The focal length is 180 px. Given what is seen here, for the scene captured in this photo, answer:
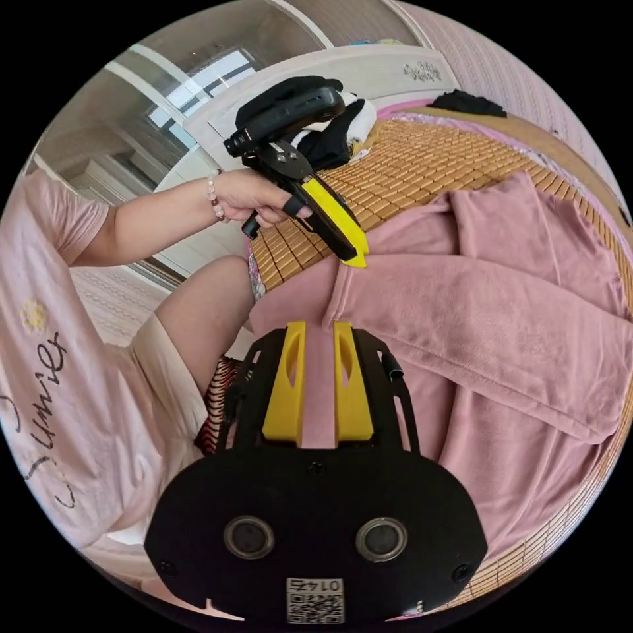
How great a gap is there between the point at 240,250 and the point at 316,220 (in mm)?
1462

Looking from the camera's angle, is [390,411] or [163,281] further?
[163,281]

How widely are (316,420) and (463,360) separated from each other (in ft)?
0.570

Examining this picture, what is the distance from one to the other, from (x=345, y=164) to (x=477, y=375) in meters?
0.605

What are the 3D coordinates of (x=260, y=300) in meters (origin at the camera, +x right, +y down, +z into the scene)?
(-0.105, -0.044, 0.325)

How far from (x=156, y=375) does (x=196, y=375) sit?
0.279 feet

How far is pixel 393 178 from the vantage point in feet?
1.035

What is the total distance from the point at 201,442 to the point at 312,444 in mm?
270

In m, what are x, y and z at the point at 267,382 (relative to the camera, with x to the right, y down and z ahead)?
(-0.022, 0.025, 0.078)

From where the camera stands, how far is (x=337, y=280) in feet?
0.805

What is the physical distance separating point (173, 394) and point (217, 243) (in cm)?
133.3

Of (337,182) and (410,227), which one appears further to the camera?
(337,182)

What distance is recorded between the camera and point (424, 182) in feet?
0.891

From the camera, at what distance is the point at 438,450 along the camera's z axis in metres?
0.133

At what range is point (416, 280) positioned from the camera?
19.1 cm

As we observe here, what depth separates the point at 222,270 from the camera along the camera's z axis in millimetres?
417

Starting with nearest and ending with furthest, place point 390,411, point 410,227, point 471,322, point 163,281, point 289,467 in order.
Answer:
point 289,467, point 390,411, point 471,322, point 410,227, point 163,281

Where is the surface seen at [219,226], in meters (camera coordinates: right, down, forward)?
(-0.713, -0.710, 1.128)

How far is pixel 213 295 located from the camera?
0.385 m

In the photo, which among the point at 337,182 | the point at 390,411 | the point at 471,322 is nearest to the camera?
the point at 390,411

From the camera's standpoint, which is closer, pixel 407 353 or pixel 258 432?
pixel 258 432

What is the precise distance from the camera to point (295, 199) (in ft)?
0.538

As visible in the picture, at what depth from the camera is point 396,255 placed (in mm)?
214
